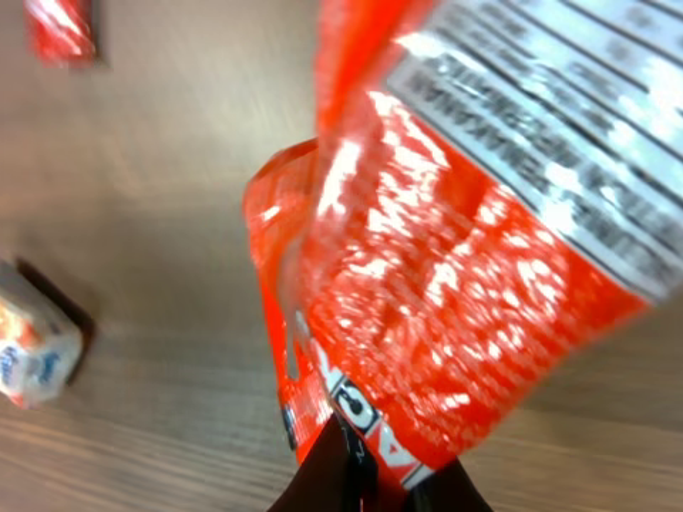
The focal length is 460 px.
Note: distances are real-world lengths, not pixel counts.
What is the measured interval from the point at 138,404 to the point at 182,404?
32 millimetres

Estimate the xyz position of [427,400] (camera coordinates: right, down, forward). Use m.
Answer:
(0.012, 0.021, 0.065)

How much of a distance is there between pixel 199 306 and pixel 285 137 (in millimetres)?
94

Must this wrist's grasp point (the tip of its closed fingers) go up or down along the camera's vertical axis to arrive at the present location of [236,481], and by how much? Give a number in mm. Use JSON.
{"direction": "down", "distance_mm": 81}

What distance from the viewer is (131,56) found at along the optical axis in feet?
0.739

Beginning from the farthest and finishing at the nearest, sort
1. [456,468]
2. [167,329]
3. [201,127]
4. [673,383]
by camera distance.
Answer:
[167,329] → [201,127] → [673,383] → [456,468]

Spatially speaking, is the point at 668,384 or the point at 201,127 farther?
the point at 201,127

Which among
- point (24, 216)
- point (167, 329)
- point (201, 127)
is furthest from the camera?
point (24, 216)

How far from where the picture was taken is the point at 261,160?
20.3cm

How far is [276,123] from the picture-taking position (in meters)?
0.197

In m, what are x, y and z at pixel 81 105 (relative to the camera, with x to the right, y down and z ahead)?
(-0.131, -0.076, 0.244)

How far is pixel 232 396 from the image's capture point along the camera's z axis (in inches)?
9.15

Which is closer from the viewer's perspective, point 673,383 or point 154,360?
point 673,383

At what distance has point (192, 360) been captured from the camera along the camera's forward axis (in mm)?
240

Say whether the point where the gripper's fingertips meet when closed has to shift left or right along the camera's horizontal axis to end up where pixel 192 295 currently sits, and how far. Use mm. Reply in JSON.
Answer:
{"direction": "left", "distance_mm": 81}

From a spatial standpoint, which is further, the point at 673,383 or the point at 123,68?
the point at 123,68

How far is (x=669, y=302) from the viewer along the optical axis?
0.470ft

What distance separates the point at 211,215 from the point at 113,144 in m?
0.068

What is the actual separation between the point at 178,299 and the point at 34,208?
10.9cm

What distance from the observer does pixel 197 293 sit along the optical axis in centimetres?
23.2

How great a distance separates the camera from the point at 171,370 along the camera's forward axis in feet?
0.814

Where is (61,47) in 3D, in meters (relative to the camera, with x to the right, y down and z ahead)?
(-0.133, -0.100, 0.231)

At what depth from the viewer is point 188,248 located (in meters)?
0.229

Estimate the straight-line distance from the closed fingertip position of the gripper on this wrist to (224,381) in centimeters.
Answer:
15.7

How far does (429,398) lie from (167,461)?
0.794ft

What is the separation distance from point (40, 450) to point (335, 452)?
0.321 meters

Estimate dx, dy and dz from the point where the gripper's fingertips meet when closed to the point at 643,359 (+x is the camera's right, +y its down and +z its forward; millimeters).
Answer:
(96, 1, 55)
